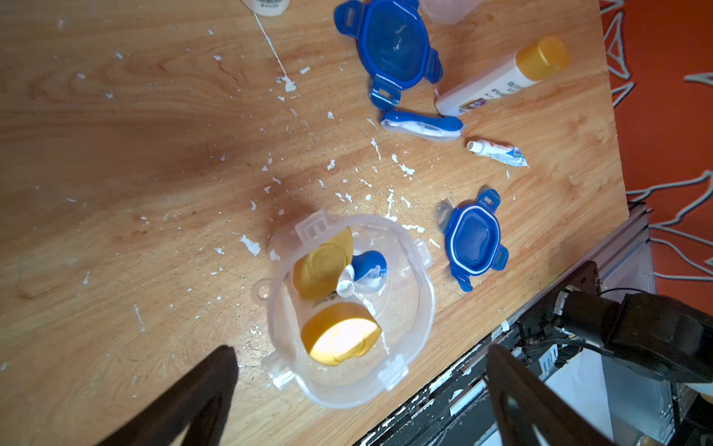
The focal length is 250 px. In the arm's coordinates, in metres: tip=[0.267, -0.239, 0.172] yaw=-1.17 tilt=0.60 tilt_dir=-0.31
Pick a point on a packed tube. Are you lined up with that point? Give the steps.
Packed tube: at (345, 287)
Spot straight below the gripper: (334, 323)
Offset right in the image ≈ 0.009 m
Offset up in the image ≈ 0.014 m
Image right, in the arm's axes = (cos(yaw), sin(yaw)) = (cos(-1.17), sin(-1.17)) = (0.390, -0.921)
Image up, in the arm's axes = (-sin(yaw), cos(yaw)) = (0.921, 0.390)
Move = offset right · image right + offset up · image up = 0.009 · (0.390, -0.921) + 0.014 · (0.921, 0.390) = (0.016, -0.003) m
Target = tip + move = (0.267, -0.239) + (0.016, -0.003) = (0.283, -0.242) m
Distance to move = √(0.016² + (-0.003)²) = 0.016 m
Lined up (within 0.02 m)? 0.016 < 0.02, so yes
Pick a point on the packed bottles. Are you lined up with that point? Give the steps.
Packed bottles: at (339, 339)
Spot straight below the gripper: (334, 323)
Offset right in the image ≈ 0.003 m
Offset up in the image ≈ -0.009 m
Image right, in the arm's axes = (cos(yaw), sin(yaw)) = (cos(-1.17), sin(-1.17)) = (0.390, -0.921)
Image up, in the arm's axes = (-sin(yaw), cos(yaw)) = (0.921, 0.390)
Move = offset right · image right + offset up · image up = 0.003 · (0.390, -0.921) + (-0.009) · (0.921, 0.390) = (-0.007, -0.006) m
Target = tip + move = (0.267, -0.239) + (-0.007, -0.006) = (0.260, -0.245) m
Distance to move = √((-0.007)² + (-0.006)²) = 0.009 m
Lined up (within 0.02 m)? 0.009 < 0.02, so yes
